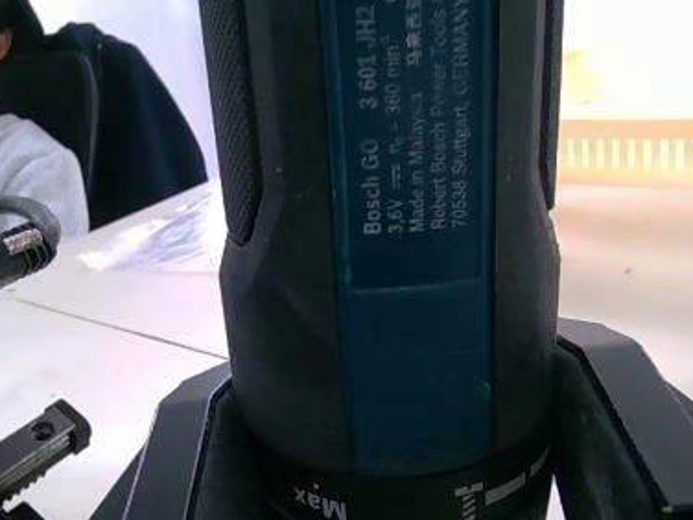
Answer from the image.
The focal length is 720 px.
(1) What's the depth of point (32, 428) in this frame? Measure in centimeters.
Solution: approx. 16.7 centimeters
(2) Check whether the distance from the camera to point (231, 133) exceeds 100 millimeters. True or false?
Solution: false
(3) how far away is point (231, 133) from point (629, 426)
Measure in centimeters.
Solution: approx. 4.6 centimeters
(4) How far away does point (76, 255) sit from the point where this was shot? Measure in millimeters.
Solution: approx. 608 millimeters
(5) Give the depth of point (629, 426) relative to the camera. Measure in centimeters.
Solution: approx. 6.5 centimeters
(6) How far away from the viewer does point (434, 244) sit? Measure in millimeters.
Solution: approx. 66 millimeters
